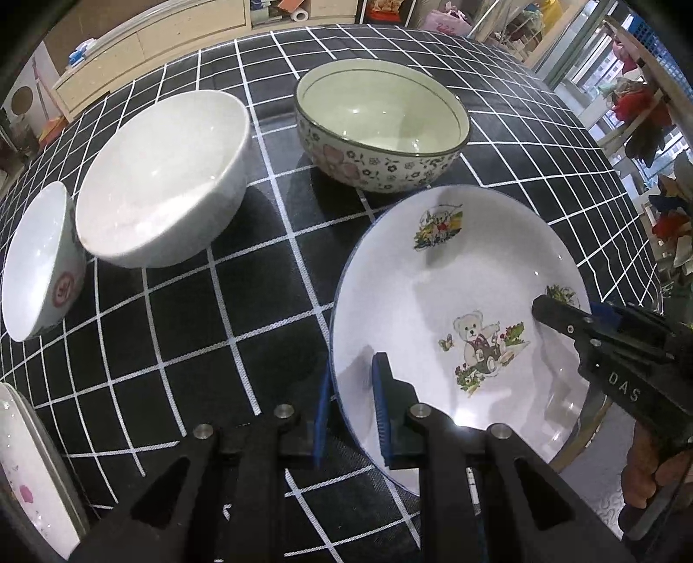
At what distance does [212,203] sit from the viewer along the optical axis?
9.7 cm

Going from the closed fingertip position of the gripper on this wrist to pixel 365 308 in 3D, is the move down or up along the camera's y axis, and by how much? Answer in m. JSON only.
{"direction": "up", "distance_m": 0.027}

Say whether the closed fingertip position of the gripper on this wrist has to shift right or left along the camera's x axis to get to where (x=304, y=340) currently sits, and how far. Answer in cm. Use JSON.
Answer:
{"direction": "left", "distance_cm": 2.5}

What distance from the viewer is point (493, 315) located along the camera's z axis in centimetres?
15.1

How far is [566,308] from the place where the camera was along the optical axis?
124 mm

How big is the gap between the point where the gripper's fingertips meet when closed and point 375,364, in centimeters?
2.5

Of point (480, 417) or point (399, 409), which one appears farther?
point (480, 417)

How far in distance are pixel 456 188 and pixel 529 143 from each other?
20.1 centimetres

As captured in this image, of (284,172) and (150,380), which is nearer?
(150,380)

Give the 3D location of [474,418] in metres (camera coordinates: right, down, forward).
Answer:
(0.074, 0.076, 0.133)

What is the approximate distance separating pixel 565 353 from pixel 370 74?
0.787ft

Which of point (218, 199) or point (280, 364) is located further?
point (280, 364)

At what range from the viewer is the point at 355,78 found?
5.45 inches

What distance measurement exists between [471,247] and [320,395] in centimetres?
12.7

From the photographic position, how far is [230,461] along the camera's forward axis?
6.1cm

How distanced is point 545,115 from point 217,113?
1.427 ft

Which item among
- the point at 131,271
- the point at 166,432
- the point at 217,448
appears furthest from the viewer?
the point at 131,271

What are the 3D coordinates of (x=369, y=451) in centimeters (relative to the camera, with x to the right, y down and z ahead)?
(0.8, 6.9, 9.9)

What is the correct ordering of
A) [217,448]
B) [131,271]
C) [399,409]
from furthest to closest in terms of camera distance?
[131,271], [399,409], [217,448]

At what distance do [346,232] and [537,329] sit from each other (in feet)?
0.480

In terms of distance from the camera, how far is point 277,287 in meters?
0.145

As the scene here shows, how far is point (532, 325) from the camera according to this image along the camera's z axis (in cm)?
15.1

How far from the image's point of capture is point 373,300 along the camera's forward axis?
12.7 centimetres

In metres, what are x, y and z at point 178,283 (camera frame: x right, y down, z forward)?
(-0.105, -0.004, 0.137)

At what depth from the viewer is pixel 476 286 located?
0.153 m

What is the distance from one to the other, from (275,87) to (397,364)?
0.255m

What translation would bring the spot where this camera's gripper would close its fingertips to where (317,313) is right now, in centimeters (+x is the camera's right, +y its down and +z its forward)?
(-1.8, -2.2, 1.4)
